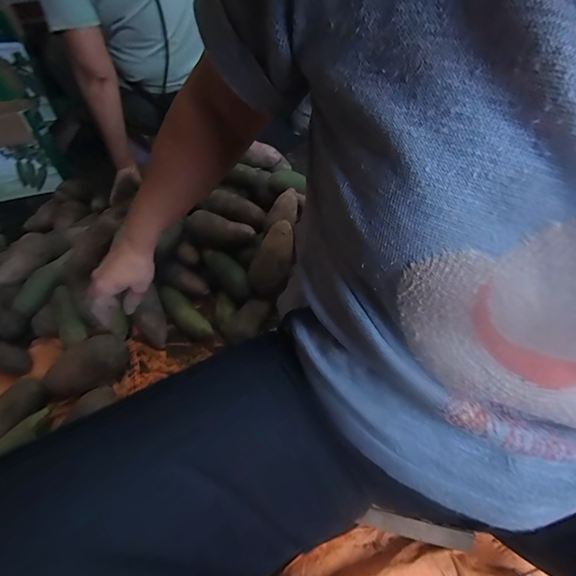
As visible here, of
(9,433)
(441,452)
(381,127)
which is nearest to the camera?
(381,127)

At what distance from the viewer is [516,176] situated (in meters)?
0.124

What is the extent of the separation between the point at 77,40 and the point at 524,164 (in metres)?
1.012

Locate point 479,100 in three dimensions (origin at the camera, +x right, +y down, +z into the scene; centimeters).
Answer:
(7.2, -7.1, 12.2)

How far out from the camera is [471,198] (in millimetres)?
133

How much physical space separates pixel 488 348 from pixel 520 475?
0.314 ft

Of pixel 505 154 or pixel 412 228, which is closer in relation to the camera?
pixel 505 154

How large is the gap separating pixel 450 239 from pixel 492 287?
0.028m

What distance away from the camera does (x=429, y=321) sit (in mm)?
168

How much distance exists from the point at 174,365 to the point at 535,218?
0.706 meters

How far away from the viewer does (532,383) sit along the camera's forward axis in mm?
163

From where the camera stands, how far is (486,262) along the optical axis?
0.139 m

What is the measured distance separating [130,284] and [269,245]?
32.6cm

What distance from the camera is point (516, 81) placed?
11.4 centimetres

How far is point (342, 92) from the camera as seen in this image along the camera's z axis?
14.9 cm

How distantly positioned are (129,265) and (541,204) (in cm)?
43.1

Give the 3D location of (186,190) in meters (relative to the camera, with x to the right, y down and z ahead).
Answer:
(-0.125, -0.120, 0.401)

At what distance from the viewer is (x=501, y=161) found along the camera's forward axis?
12.5cm

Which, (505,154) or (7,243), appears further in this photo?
(7,243)

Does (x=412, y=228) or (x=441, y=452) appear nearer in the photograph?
(x=412, y=228)

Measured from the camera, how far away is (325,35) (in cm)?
14.4

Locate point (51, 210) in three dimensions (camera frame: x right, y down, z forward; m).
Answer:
(-0.772, -0.255, 1.068)

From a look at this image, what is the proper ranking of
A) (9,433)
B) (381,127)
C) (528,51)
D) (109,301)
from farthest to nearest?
(9,433), (109,301), (381,127), (528,51)
